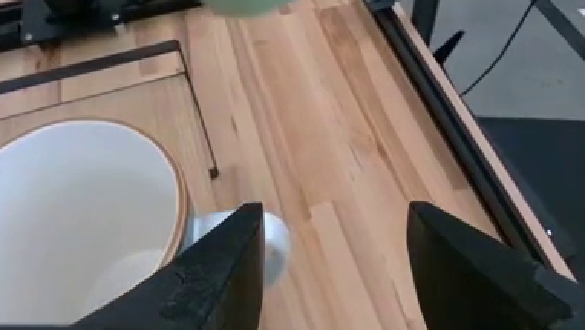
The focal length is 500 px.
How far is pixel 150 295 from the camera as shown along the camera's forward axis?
0.215 feet

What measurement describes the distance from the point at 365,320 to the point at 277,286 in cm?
7.9

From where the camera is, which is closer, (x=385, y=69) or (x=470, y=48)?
(x=385, y=69)

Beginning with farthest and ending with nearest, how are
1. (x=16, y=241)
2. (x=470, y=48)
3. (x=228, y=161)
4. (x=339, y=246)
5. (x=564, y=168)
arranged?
(x=470, y=48), (x=564, y=168), (x=228, y=161), (x=339, y=246), (x=16, y=241)

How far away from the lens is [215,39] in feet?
1.994

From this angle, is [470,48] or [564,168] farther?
[470,48]

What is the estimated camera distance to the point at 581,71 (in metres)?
1.733

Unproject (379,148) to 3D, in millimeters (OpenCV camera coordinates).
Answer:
(89, -18, 510)

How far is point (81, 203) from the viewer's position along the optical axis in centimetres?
19.5

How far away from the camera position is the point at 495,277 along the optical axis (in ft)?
0.232

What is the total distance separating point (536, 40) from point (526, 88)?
0.883ft

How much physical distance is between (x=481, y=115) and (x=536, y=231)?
4.211 feet

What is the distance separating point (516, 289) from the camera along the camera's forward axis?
0.219 ft

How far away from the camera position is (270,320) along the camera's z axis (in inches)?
16.63

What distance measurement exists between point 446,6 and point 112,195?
2038mm

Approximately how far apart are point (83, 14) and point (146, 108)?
0.333 m

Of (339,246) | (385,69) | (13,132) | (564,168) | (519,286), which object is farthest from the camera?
(564,168)

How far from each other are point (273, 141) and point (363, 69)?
0.471 ft

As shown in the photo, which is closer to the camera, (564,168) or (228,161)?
(228,161)

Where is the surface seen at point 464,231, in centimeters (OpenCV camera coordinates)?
(3.1, 1.2, 8.9)

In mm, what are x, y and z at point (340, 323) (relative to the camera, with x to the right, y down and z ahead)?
(40, 130, 418)

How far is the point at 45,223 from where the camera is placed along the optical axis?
0.195m

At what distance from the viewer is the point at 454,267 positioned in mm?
82
